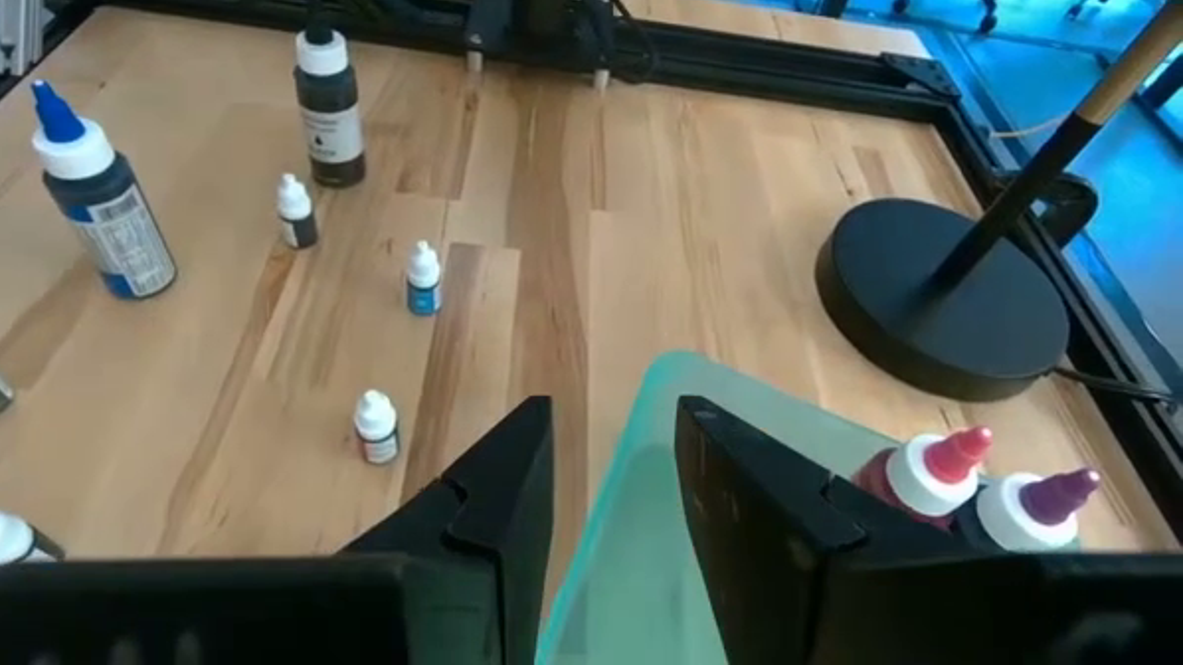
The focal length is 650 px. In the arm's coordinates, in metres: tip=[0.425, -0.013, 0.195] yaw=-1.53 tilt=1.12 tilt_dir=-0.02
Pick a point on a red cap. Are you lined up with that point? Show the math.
Red cap: at (952, 456)
Spot straight below the gripper: below the image
Offset right in the image ≈ 0.138 m
Offset up in the image ≈ 0.055 m
Image right, in the arm's axes = (cos(yaw), sin(yaw)) = (cos(-1.53), sin(-1.53)) = (0.041, -0.999)
Image up, in the arm's axes = (-sin(yaw), cos(yaw)) = (0.999, 0.041)
Move = offset right × image right + offset up × image up = 0.138 × (0.041, -0.999) + 0.055 × (0.999, 0.041) = (0.061, -0.136) m
New position = tip + move = (0.425, -0.013) + (0.061, -0.136) = (0.486, -0.149) m
Length of the move = √(0.061² + (-0.136)²) = 0.149 m
Lined up (within 0.02 m)? 0.149 ≥ 0.02, so no
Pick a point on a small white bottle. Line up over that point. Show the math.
Small white bottle: at (376, 414)
Spot straight below the gripper: below the image
Offset right in the image ≈ -0.074 m
Offset up in the image ≈ 0.100 m
Image right, in the arm's axes = (cos(yaw), sin(yaw)) = (cos(-1.53), sin(-1.53)) = (0.041, -0.999)
Image up, in the arm's axes = (-sin(yaw), cos(yaw)) = (0.999, 0.041)
Move = offset right × image right + offset up × image up = -0.074 × (0.041, -0.999) + 0.100 × (0.999, 0.041) = (0.097, 0.078) m
New position = tip + move = (0.425, -0.013) + (0.097, 0.078) = (0.522, 0.065) m
Length of the move = √(0.097² + 0.078²) = 0.124 m
Lined up before moving (within 0.02 m)? 0.124 ≥ 0.02, so no
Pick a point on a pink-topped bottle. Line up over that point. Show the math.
Pink-topped bottle: at (916, 475)
Spot straight below the gripper: below the image
Offset right in the image ≈ 0.129 m
Offset up in the image ≈ 0.053 m
Image right, in the arm's axes = (cos(yaw), sin(yaw)) = (cos(-1.53), sin(-1.53)) = (0.041, -0.999)
Image up, in the arm's axes = (-sin(yaw), cos(yaw)) = (0.999, 0.041)
Move = offset right × image right + offset up × image up = 0.129 × (0.041, -0.999) + 0.053 × (0.999, 0.041) = (0.058, -0.127) m
New position = tip + move = (0.425, -0.013) + (0.058, -0.127) = (0.483, -0.140) m
Length of the move = √(0.058² + (-0.127)²) = 0.140 m
Lined up before moving (within 0.02 m)? 0.140 ≥ 0.02, so no
